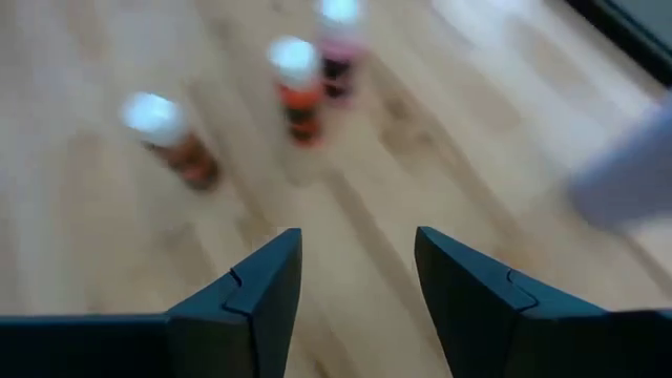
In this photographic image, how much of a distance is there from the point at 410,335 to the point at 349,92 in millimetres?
208

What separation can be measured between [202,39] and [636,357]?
0.403 meters

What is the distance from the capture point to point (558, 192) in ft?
0.951

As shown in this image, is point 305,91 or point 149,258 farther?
point 149,258

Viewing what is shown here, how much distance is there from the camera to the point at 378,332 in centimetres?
25.2

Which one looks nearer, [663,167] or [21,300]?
[663,167]

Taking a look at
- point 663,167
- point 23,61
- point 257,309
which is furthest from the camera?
point 23,61

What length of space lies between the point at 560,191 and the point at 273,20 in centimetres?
32.6

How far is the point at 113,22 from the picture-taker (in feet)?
1.211

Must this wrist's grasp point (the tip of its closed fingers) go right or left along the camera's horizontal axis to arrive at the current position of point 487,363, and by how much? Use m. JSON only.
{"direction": "right", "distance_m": 0.020}

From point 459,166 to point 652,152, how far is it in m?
0.126

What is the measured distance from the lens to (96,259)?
0.901ft

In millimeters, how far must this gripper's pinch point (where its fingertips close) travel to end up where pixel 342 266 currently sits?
167

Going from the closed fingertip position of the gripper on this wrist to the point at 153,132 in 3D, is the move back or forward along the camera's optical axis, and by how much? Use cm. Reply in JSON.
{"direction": "forward", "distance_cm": 9.8}

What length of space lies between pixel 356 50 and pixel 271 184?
0.425ft

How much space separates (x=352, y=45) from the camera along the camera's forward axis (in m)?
0.259

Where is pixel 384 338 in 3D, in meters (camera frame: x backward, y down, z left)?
(-0.251, 0.112, -0.038)

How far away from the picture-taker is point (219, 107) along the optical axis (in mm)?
326

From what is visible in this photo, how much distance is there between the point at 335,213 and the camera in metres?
0.286

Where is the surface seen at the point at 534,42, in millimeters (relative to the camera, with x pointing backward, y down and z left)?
(-351, -149, -208)

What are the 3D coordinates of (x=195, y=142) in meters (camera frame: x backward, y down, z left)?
(-0.246, -0.032, 0.099)

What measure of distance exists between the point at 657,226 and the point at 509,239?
123 mm

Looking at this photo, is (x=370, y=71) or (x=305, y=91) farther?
(x=370, y=71)

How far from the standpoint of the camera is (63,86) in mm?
338

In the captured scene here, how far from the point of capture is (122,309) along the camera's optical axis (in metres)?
0.260

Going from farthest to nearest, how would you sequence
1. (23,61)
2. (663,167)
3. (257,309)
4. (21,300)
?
(23,61) → (21,300) → (663,167) → (257,309)

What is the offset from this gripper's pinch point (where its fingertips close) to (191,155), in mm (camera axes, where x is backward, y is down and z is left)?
(-136, -41, 113)
